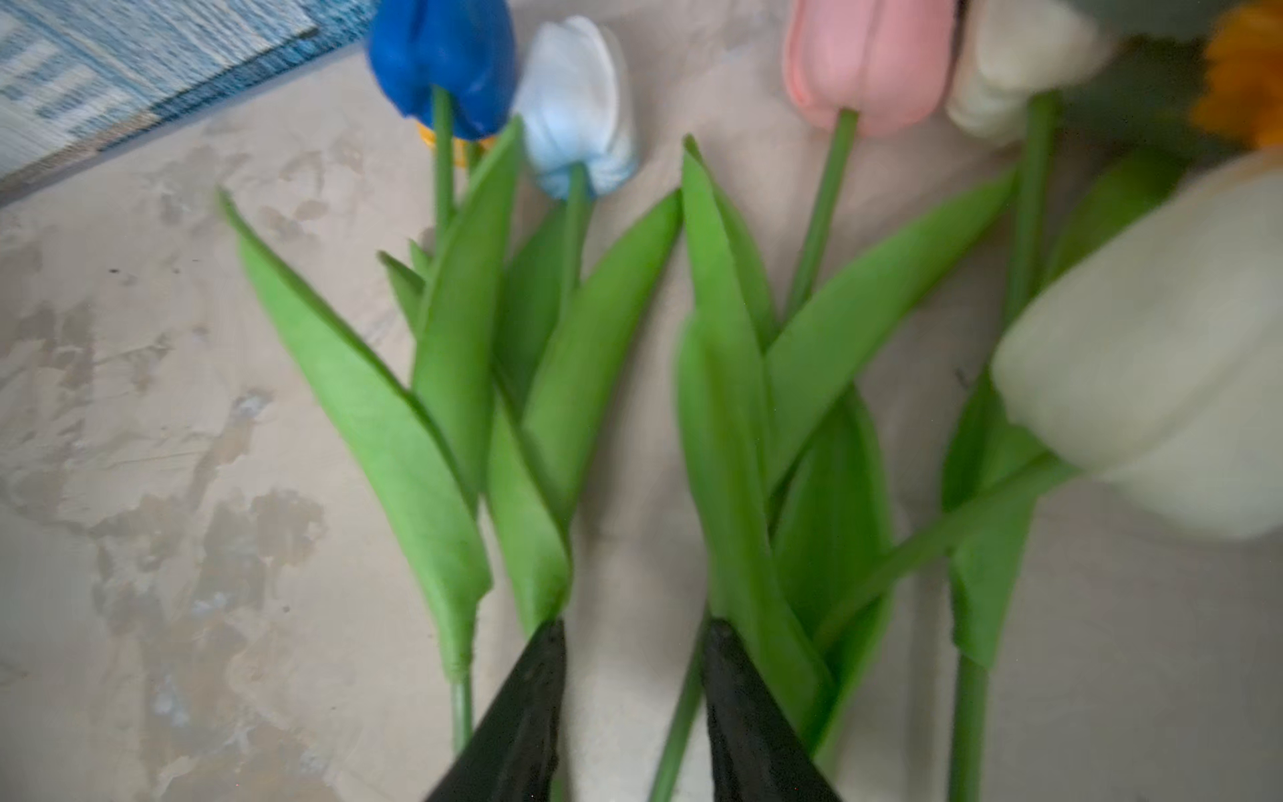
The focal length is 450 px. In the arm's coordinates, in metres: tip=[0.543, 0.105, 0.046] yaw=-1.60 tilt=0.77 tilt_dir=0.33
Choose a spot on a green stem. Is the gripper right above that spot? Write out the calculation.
Green stem: at (683, 700)
Where the gripper would land: (657, 628)
Gap right in the image ≈ 0.005 m
Gap up in the image ≈ -0.014 m
Image right, in the arm's axes = (cos(yaw), sin(yaw)) = (cos(-1.60), sin(-1.60)) = (-0.029, -1.000)
Image up, in the arm's axes = (-sin(yaw), cos(yaw)) = (1.000, -0.029)
Move = gap right × image right + gap up × image up = 0.005 × (-0.029, -1.000) + (-0.014) × (1.000, -0.029) = (-0.014, -0.005) m
Goal = tip + move = (0.543, 0.105) + (-0.014, -0.005) = (0.529, 0.100) m
Distance to move = √((-0.014)² + (-0.005)²) = 0.015 m
Lined up (within 0.02 m)? 0.015 < 0.02, so yes
